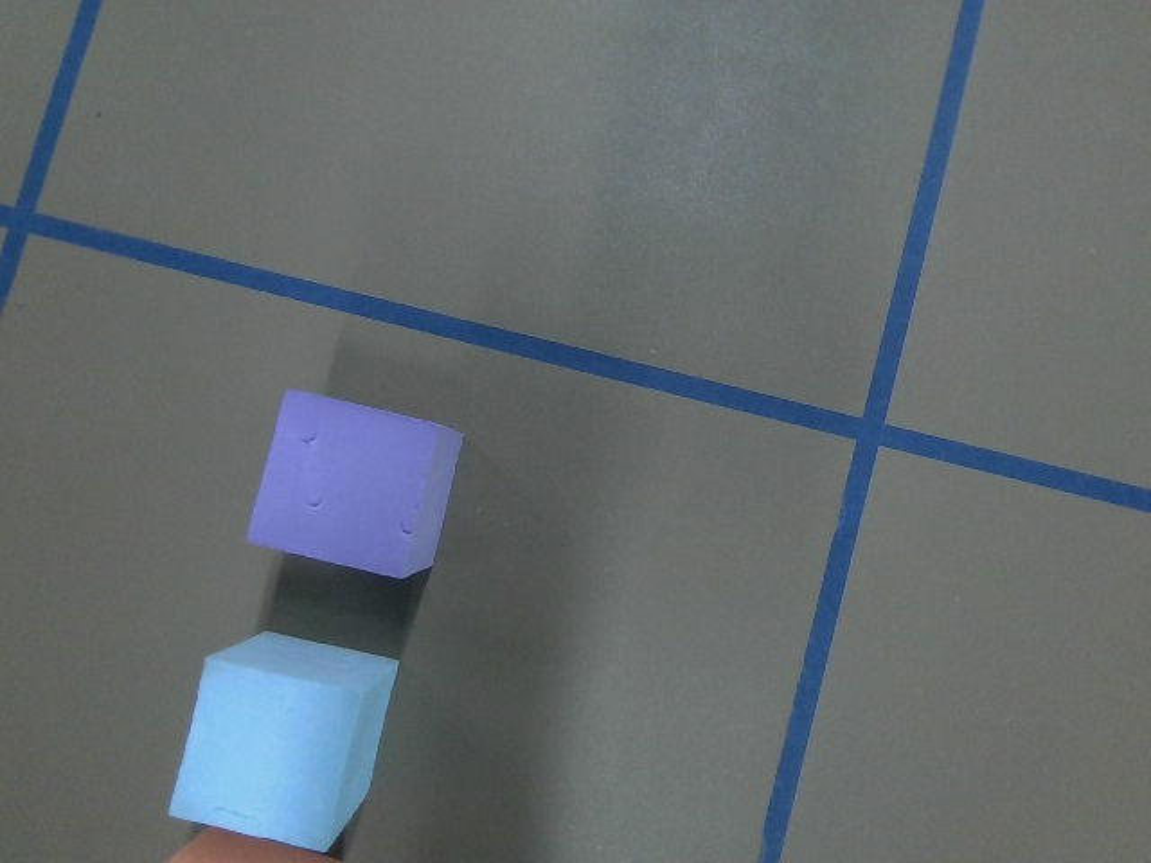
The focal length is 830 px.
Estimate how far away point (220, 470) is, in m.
0.376
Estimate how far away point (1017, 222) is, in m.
0.375
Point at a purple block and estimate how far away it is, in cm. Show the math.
Position in the image: (353, 484)
Edges: (336, 563), (374, 408)
Apparent size = √((374 - 336)² + (563 - 408)²) = 160 px
True size ≈ 6.0 cm
Depth = focal length × true size / apparent size = 830 × 6.0 / 160 = 31.1 cm
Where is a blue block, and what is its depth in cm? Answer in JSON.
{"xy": [285, 738], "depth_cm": 30.7}
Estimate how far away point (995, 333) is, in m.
0.372
